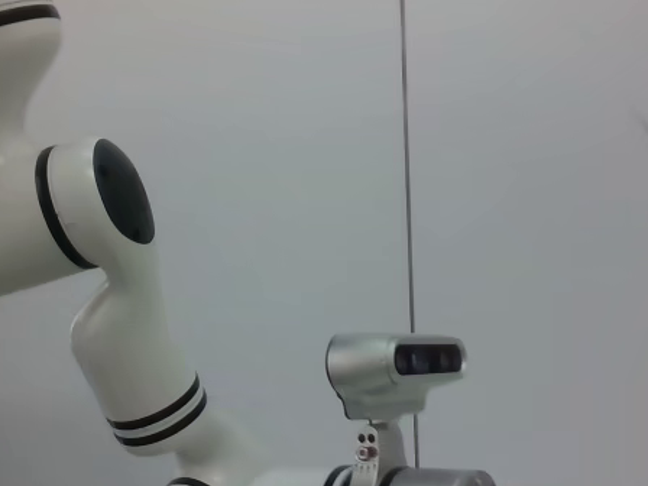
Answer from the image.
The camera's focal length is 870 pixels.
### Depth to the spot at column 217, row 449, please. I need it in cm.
The spot at column 217, row 449 sits about 56.3 centimeters away.

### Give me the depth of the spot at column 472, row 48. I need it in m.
About 0.860 meters.

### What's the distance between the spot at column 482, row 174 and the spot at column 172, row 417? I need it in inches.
It comes to 17.2 inches.

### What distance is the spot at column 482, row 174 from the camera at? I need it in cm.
I'd estimate 85.1 centimeters.

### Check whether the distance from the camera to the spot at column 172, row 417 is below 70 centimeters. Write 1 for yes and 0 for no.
1

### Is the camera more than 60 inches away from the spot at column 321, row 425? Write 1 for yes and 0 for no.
0

